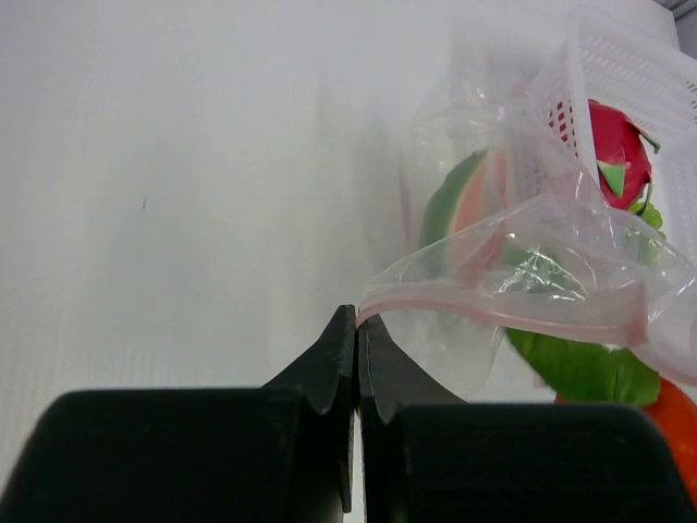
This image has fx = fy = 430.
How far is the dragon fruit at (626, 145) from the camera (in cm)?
37.8
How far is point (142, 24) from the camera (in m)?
0.29
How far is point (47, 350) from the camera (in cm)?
23.4
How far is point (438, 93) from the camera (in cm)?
41.0
